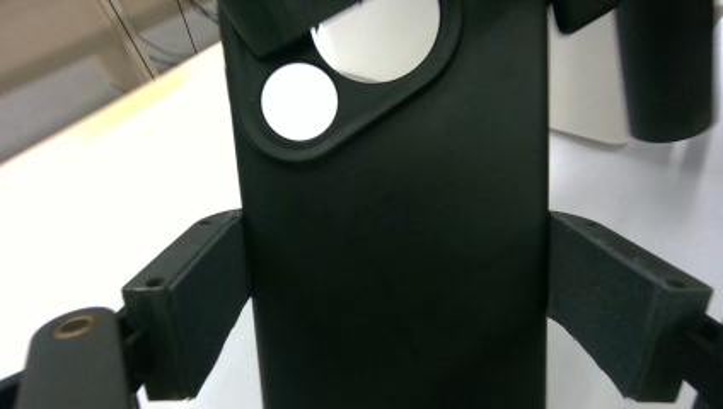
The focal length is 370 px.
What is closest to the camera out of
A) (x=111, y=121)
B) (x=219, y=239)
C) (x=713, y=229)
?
(x=219, y=239)

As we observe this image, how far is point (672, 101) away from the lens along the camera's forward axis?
150 mm

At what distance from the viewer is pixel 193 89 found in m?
0.379

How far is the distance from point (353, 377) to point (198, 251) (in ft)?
0.159

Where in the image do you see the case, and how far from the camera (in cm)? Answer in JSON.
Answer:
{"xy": [393, 256], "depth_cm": 8.8}

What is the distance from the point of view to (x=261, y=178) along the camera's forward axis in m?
0.088

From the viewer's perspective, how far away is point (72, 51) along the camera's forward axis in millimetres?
1313

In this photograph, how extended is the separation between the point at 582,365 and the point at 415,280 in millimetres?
128

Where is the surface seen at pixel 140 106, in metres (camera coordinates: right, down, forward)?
(-0.241, -0.108, 0.402)

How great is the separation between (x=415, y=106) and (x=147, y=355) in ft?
0.237

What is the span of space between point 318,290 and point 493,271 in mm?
42

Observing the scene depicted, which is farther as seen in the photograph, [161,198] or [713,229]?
[161,198]

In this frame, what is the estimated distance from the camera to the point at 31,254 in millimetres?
244

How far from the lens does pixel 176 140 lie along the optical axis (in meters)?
0.318

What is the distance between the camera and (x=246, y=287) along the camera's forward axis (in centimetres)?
9.3

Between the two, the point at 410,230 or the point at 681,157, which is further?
the point at 681,157

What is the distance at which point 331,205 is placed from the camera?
87mm

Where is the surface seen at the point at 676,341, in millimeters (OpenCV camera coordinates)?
(52, 23, 61)
